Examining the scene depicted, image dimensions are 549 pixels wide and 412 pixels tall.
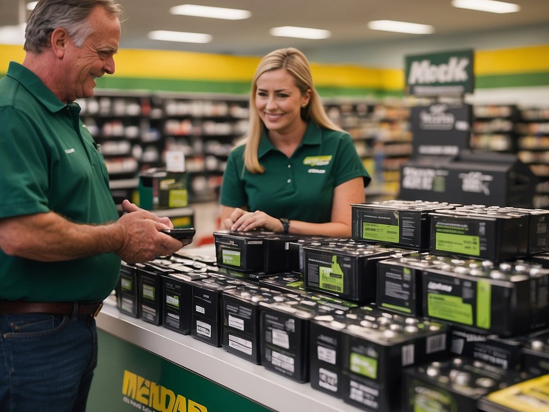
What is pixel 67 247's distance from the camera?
1668 mm

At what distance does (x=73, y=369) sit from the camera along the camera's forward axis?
1879mm

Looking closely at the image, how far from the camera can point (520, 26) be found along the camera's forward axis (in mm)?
14663

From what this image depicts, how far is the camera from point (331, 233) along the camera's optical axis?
8.83 ft

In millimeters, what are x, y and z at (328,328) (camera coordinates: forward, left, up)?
(1609, -138, -312)

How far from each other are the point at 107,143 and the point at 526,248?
35.7 feet

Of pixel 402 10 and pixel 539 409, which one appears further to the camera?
pixel 402 10

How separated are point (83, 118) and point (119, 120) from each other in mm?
901

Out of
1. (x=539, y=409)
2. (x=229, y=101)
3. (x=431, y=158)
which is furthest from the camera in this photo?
(x=229, y=101)

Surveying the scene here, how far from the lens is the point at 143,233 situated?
183cm

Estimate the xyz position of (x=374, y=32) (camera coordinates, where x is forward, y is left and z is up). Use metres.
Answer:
(15.25, -2.38, 4.14)

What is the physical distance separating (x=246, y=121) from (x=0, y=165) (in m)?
13.0

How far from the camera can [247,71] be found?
48.6 ft

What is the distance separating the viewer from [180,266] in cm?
249

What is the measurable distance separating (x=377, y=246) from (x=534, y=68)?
13.1 m

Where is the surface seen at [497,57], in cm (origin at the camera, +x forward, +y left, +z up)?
(1426, -492, 329)

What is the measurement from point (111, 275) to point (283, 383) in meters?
0.65

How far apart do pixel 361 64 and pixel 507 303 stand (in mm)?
17381

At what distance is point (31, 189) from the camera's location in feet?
5.39

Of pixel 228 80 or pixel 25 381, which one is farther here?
pixel 228 80

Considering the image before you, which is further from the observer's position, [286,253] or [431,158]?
[431,158]

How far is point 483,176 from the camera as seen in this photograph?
580 centimetres

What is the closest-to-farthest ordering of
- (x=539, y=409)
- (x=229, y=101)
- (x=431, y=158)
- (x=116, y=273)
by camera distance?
(x=539, y=409) → (x=116, y=273) → (x=431, y=158) → (x=229, y=101)
